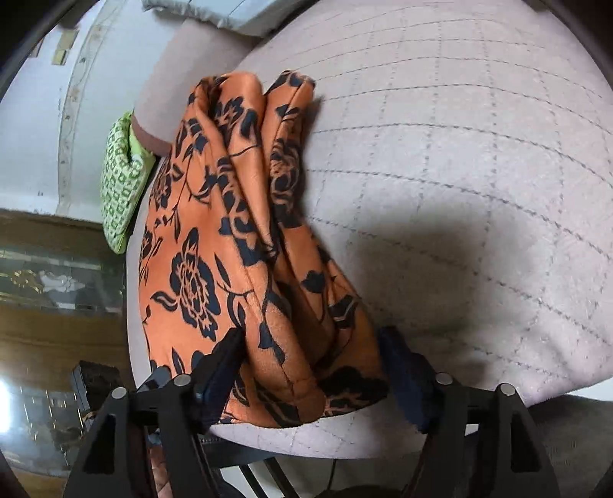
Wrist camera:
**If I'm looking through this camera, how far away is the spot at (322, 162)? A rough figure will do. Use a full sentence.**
The picture puts the spot at (322, 162) at a depth of 5 inches.

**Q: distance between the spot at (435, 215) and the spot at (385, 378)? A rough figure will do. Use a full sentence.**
The distance separating the spot at (435, 215) and the spot at (385, 378) is roughly 3 inches.

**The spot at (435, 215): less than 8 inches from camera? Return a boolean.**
true

